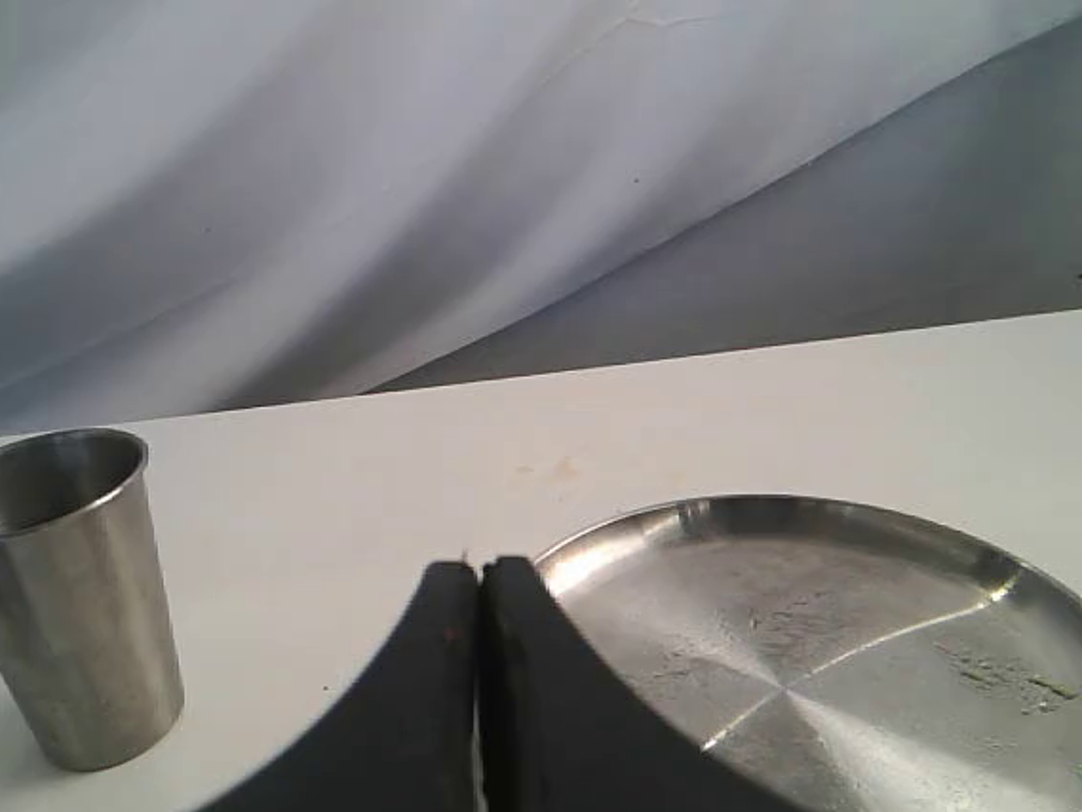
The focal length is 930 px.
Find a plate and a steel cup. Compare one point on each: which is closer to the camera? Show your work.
Plate: at (814, 649), depth ≈ 38.3 cm
Steel cup: at (52, 592), depth ≈ 32.6 cm
Compare the depths: 32.6 < 38.3
Answer: steel cup
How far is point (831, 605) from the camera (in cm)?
40.4
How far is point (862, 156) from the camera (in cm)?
88.5
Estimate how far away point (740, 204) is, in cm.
89.2
